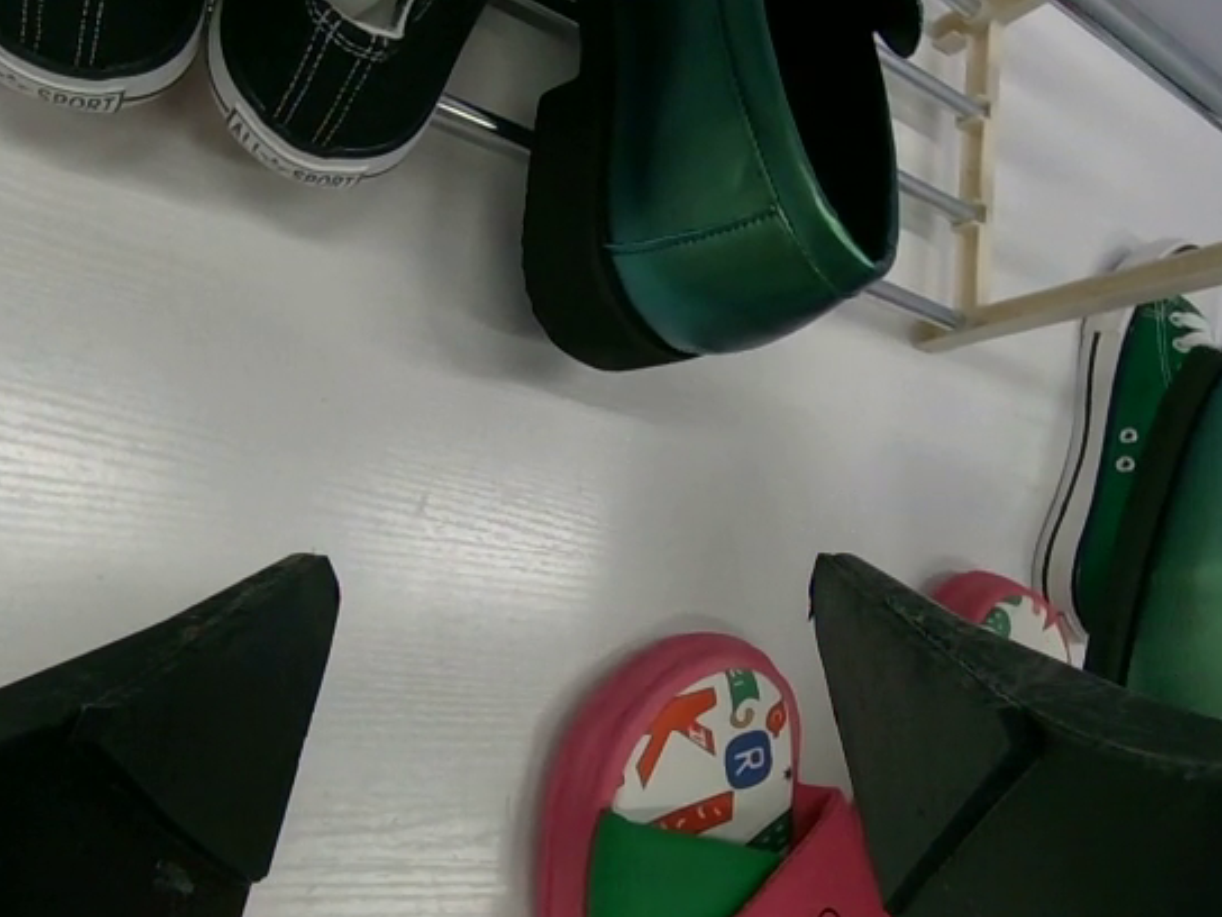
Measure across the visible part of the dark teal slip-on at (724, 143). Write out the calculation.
Physical span ~ 11.6 cm
Edge pixels: (538, 122), (895, 163)
Span in pixels = sqrt((895 - 538)**2 + (163 - 122)**2) = 359 px
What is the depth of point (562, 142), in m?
0.281
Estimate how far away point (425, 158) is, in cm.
32.2
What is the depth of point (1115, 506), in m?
0.463
